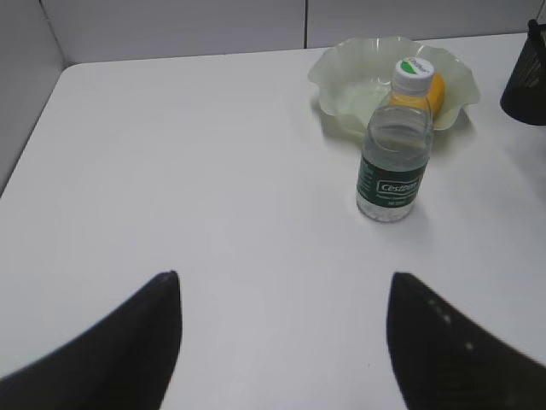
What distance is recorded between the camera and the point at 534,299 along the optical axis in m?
0.38

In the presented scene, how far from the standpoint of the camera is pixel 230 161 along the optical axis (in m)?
0.52

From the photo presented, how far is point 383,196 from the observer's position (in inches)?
16.40

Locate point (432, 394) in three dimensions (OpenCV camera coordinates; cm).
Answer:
(3.4, 4.3, 8.9)

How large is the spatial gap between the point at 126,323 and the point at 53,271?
37.7 cm

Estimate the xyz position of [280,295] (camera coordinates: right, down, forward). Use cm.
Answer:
(0.7, 9.8, 38.9)

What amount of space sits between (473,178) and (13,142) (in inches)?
21.90

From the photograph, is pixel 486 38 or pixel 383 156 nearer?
pixel 383 156

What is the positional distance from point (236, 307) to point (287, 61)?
435 millimetres

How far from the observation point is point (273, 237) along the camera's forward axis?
0.43 meters

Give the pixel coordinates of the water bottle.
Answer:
(393, 144)

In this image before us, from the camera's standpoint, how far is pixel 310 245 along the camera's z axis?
16.82 inches

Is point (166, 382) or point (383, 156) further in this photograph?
point (383, 156)

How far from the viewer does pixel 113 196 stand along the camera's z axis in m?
0.48

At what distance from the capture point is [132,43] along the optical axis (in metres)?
0.67

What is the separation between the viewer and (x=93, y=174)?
0.51m

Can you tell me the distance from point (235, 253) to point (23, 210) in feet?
0.81

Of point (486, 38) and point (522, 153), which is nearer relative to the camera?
point (522, 153)
